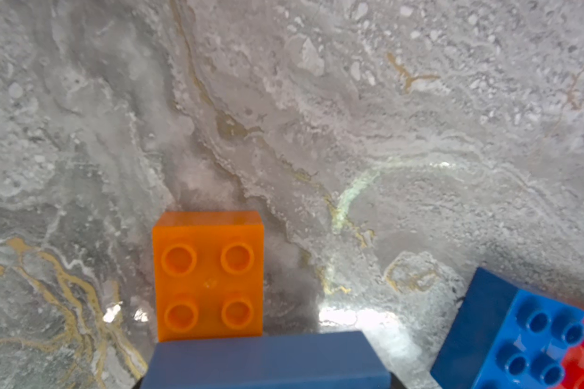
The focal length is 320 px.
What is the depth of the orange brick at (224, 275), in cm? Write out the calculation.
Physical size ~ 3.1 cm
Opposite edges: (154, 276), (263, 275)
Size in pixels = sqrt((263 - 154)**2 + (276 - 275)**2) = 109 px
Depth = focal length * physical size / size in pixels = 320 * 3.1 / 109 = 9.1 cm
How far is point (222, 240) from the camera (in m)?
0.091
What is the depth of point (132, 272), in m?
0.110
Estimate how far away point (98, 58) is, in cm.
9.5
